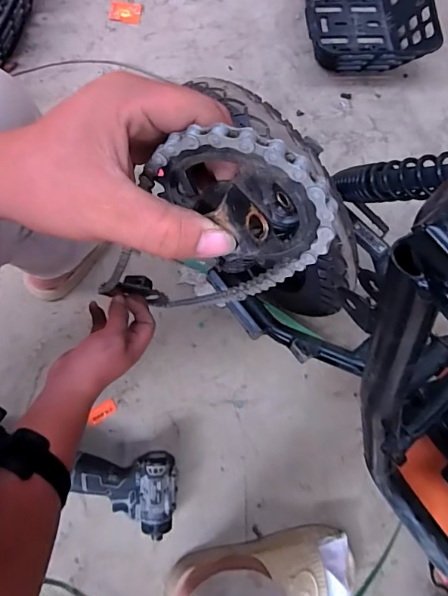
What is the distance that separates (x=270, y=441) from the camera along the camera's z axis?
2.701 ft

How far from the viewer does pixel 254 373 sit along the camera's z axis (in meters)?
0.826

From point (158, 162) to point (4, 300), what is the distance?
0.692 m

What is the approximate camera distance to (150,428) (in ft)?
2.643

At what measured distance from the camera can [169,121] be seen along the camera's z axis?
0.586ft

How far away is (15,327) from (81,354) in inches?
14.71

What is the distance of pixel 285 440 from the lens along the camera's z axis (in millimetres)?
827

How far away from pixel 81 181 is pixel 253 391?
683 mm

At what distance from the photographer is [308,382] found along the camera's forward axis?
0.832 meters

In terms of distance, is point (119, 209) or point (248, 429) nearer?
point (119, 209)

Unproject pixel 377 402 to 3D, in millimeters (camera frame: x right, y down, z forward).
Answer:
(119, 74, 382)

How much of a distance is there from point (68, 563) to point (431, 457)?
570mm

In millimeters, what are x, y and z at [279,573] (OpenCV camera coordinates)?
(72, 372, 740)

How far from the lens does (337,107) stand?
871 millimetres

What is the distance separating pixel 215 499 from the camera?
0.812 m

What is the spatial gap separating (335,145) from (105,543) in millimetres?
811

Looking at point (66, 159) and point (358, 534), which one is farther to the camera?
point (358, 534)

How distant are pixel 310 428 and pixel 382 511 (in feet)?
0.528

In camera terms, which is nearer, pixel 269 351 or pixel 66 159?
pixel 66 159

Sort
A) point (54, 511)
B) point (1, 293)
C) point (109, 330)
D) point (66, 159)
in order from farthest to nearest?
1. point (1, 293)
2. point (109, 330)
3. point (54, 511)
4. point (66, 159)

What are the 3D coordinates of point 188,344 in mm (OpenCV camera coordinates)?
(-68, 69, 818)

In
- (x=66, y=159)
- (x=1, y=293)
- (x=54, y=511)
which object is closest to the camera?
(x=66, y=159)

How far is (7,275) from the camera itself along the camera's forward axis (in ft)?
2.552
